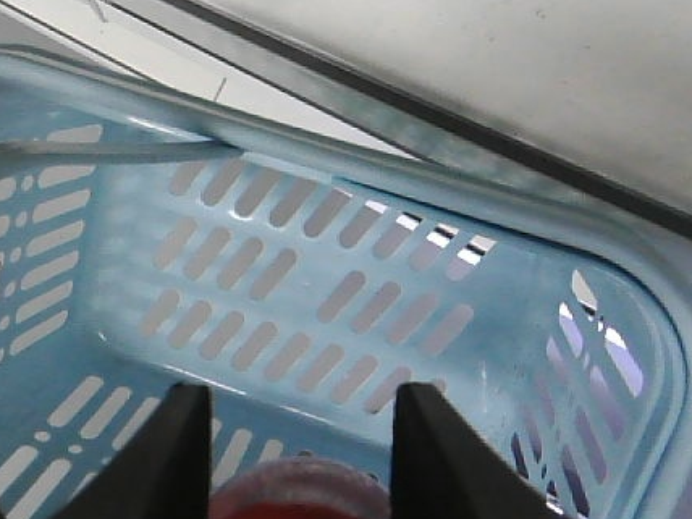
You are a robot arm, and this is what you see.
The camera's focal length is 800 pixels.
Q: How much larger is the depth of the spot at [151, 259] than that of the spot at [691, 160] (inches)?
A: 4.1
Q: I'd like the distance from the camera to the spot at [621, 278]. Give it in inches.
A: 7.3
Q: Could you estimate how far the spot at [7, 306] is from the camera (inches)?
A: 12.8
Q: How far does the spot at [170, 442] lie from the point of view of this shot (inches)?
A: 3.6
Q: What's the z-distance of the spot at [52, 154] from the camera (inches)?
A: 6.7
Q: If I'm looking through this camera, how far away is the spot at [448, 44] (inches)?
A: 11.6
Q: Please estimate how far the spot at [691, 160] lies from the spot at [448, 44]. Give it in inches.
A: 3.6
